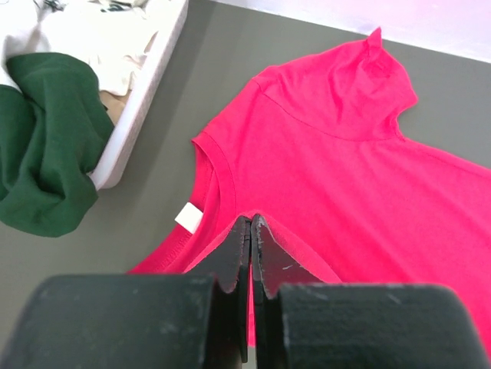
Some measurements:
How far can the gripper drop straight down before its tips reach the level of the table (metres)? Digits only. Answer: 0.202
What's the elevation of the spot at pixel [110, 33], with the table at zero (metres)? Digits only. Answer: 0.075
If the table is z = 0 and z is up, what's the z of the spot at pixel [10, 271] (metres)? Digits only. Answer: 0.000
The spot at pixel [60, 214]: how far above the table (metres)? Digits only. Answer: 0.117
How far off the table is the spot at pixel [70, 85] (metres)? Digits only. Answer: 0.129
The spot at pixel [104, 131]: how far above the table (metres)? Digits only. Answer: 0.095
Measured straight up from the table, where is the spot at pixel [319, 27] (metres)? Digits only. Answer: 0.000
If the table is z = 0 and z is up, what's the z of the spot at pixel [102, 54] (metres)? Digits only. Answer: 0.080
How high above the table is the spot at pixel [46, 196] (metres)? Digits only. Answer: 0.131
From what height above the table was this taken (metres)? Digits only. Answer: 0.350
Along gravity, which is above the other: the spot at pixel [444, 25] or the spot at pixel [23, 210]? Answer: spot at pixel [23, 210]
